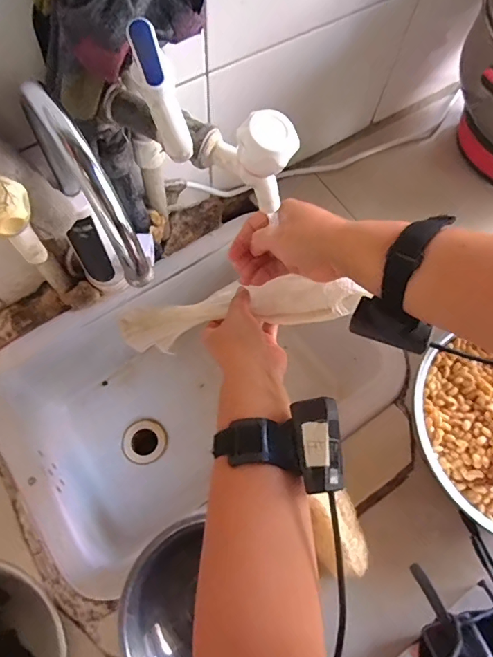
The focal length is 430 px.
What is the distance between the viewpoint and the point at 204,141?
33.8 centimetres

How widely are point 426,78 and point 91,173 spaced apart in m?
0.797

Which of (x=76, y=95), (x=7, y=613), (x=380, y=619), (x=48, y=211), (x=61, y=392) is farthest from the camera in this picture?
(x=61, y=392)

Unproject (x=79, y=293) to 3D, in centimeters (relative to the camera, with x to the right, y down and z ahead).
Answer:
(-22.1, -4.6, 57.7)

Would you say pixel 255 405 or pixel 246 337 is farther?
pixel 246 337

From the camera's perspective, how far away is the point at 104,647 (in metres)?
0.450

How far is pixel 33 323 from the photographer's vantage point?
584 millimetres

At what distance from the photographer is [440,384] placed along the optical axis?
1.695ft

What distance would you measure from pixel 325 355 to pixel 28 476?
45.6 centimetres

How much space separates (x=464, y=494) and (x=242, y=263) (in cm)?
35.1

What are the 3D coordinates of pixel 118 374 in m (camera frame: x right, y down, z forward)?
(-0.212, 0.076, 0.720)

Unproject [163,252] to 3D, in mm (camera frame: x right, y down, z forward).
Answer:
(-119, -110, 624)

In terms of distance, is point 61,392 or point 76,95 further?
point 61,392

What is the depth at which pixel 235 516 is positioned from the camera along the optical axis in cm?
30.3

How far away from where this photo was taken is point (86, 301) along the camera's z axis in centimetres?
58.0

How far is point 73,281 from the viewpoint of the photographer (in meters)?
0.575

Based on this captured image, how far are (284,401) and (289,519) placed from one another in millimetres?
95

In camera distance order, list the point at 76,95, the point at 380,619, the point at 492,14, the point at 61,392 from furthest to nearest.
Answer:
the point at 61,392 → the point at 492,14 → the point at 380,619 → the point at 76,95

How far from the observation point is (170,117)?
1.043 ft

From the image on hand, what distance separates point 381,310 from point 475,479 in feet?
0.821

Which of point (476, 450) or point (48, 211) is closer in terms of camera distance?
point (48, 211)

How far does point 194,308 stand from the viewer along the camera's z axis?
0.487 meters

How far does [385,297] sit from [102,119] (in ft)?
0.937
